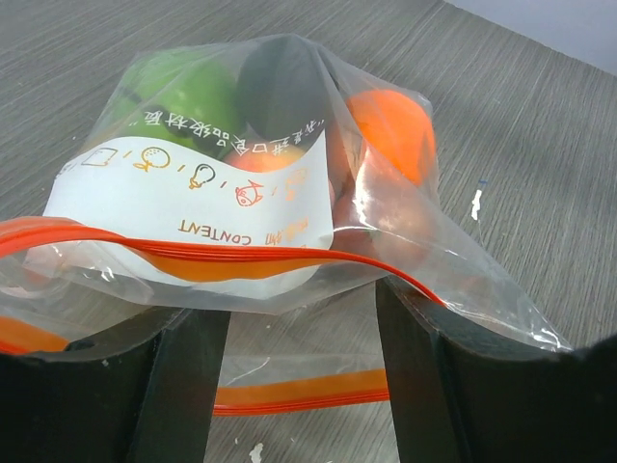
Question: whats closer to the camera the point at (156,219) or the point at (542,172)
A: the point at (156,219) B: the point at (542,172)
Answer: A

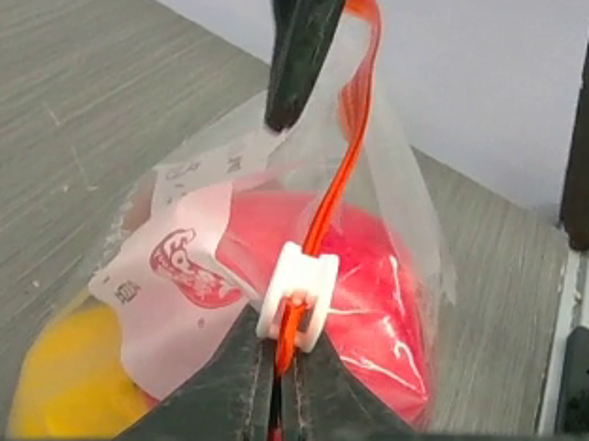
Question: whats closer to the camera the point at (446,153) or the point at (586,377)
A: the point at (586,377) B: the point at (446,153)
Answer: A

